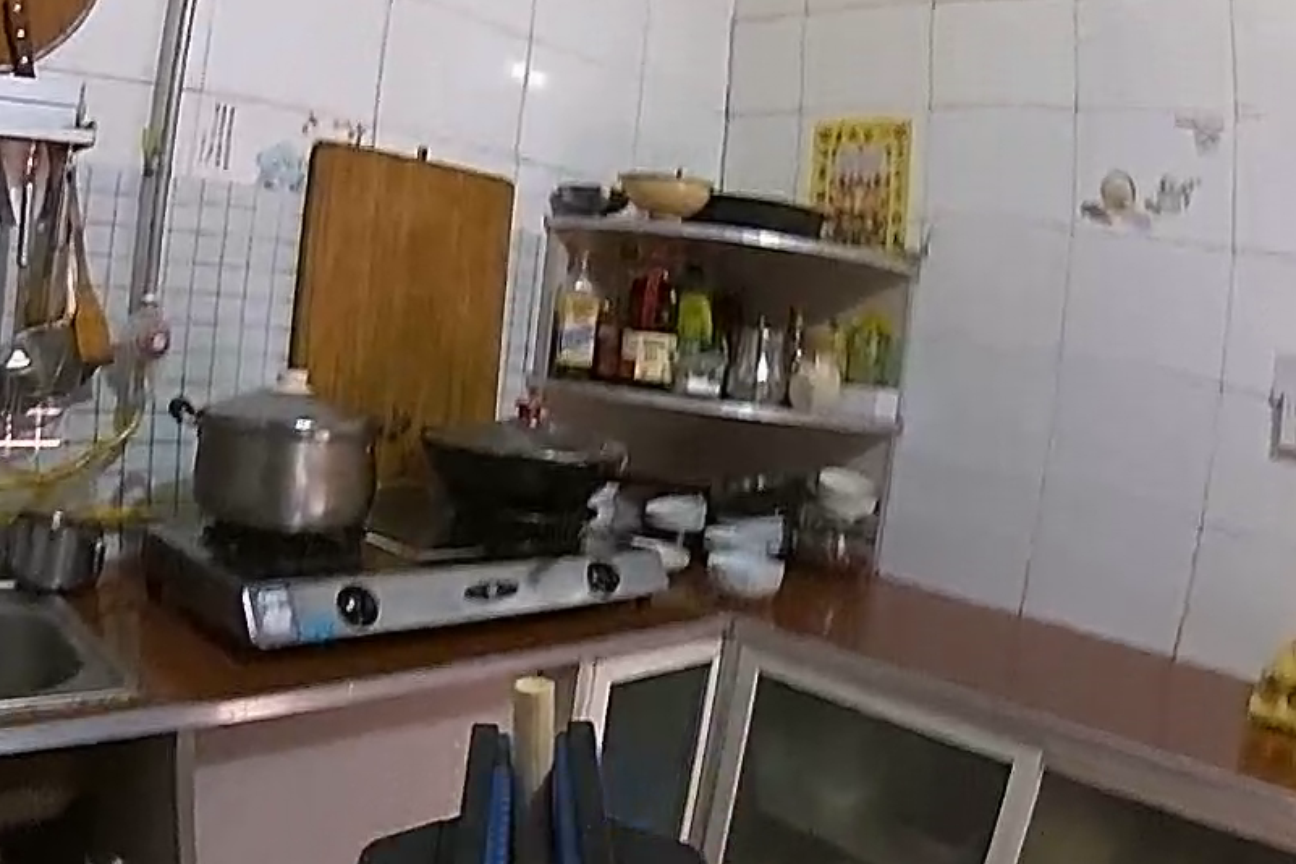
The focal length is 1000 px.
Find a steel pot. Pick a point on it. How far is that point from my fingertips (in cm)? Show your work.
Where the fingertips would meet: pixel (527, 771), depth ≈ 13.1 cm
Steel pot: pixel (282, 461), depth ≈ 121.4 cm
Forward = object depth − fingertip depth = 121.4 − 13.1 = 108.3 cm
Right of the fingertips ≈ -30.4 cm
Down from the fingertips ≈ -9.5 cm
Straight-line distance = √(forward² + right² + down²) = √(108.3² + (-30.4)² + (-9.5)²) = 112.9 cm
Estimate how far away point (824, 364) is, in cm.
185.8
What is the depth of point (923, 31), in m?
1.82
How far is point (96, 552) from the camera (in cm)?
130.0
